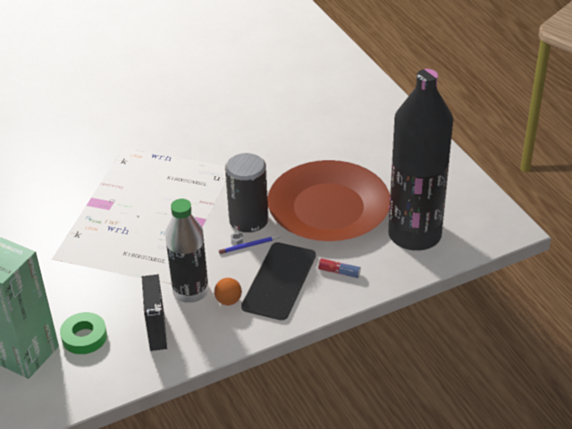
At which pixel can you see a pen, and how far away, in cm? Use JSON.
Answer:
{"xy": [248, 244], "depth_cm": 177.4}

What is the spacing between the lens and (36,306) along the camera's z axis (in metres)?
1.541

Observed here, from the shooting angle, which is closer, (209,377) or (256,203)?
(209,377)

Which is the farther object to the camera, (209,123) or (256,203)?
(209,123)

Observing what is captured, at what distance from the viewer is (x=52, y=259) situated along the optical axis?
1.768 meters

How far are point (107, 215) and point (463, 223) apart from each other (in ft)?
1.943

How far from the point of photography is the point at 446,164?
1.669m

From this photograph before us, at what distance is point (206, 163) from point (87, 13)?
57.5 centimetres

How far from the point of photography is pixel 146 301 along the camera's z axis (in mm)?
1580

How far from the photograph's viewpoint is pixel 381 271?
1732mm

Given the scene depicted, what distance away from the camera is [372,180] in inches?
73.68

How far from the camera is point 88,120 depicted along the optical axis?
6.700 feet

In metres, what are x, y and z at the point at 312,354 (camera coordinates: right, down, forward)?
(0.063, 0.333, 2.618)

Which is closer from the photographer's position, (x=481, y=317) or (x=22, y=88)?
(x=22, y=88)

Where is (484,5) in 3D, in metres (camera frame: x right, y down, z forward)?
(0.680, -0.713, 3.756)

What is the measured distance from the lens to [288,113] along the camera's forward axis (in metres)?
2.043

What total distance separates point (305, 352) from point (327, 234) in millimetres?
893

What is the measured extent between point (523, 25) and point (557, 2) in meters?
0.198
